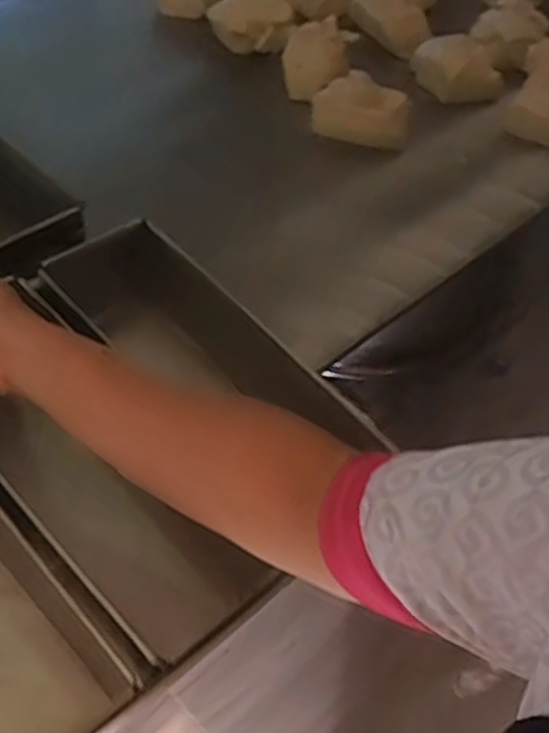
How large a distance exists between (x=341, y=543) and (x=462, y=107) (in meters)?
0.85

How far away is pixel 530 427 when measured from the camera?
206.5 centimetres

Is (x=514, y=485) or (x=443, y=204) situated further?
(x=443, y=204)

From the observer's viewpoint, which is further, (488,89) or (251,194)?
(488,89)

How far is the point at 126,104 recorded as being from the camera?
1023mm

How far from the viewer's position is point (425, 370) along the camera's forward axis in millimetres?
1783

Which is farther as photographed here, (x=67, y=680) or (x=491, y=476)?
(x=67, y=680)

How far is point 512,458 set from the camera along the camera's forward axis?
286mm

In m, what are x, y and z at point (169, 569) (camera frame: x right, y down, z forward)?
(-0.082, 0.159, 0.560)

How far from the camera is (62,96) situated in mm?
1031

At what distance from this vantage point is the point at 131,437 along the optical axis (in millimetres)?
427

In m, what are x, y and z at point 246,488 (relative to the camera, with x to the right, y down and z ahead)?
(-0.016, 0.067, 0.397)

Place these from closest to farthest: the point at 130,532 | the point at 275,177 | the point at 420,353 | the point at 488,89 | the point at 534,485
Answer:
the point at 534,485
the point at 130,532
the point at 275,177
the point at 488,89
the point at 420,353

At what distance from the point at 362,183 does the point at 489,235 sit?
0.16m

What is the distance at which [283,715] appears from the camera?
3.920 feet

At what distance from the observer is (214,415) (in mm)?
417

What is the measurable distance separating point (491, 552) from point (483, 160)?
0.79 m

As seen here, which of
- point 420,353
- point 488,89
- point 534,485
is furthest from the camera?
point 420,353

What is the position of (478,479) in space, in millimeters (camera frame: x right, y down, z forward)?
(78, 45, 286)

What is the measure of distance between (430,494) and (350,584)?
0.230ft

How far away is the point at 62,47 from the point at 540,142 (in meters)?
0.64

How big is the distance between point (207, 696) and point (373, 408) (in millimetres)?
716

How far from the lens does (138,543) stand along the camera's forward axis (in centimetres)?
56.5
